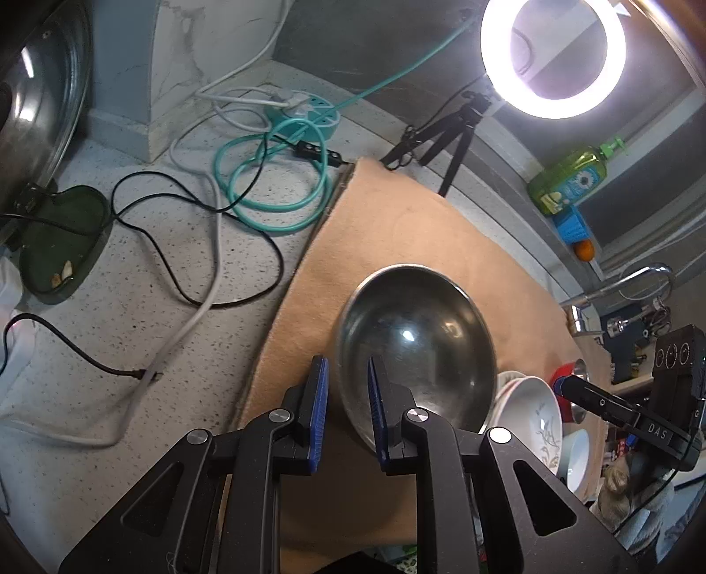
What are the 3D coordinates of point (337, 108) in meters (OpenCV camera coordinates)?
(-0.015, -0.257, 0.315)

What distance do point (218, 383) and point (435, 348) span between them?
18.2cm

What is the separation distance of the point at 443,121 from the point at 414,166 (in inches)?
5.90

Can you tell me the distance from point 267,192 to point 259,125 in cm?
13.8

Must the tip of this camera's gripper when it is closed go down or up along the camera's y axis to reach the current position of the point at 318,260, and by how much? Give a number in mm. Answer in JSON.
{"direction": "up", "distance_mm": 64}

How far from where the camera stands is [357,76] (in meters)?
0.361

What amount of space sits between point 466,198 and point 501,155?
0.536ft

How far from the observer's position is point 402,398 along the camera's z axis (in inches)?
3.58

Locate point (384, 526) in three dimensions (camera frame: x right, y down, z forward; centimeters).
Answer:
(3.2, 20.8, 17.4)

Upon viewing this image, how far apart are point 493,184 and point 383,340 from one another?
45.7 centimetres

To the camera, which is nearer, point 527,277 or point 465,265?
point 465,265

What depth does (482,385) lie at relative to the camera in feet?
0.636

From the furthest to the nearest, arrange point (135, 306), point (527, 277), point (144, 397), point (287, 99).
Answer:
point (527, 277)
point (287, 99)
point (135, 306)
point (144, 397)

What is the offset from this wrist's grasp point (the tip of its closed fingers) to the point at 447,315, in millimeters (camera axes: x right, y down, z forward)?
(83, -17, 85)

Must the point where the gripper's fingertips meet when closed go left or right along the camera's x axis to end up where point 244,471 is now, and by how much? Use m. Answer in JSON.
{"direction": "left", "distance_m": 0.026}

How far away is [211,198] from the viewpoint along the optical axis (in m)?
0.253

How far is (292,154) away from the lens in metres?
0.330

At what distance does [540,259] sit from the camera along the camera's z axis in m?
0.554

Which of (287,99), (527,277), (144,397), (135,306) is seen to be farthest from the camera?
(527,277)

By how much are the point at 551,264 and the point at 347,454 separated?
670mm

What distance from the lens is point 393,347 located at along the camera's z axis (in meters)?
0.194

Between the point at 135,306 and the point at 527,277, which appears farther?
the point at 527,277

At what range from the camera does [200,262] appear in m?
0.227

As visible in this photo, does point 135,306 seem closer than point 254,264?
Yes

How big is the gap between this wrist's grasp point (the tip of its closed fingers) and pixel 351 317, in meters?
0.045

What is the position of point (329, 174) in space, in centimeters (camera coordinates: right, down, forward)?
(-2.5, -16.1, 34.3)

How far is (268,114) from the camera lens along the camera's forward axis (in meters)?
0.331
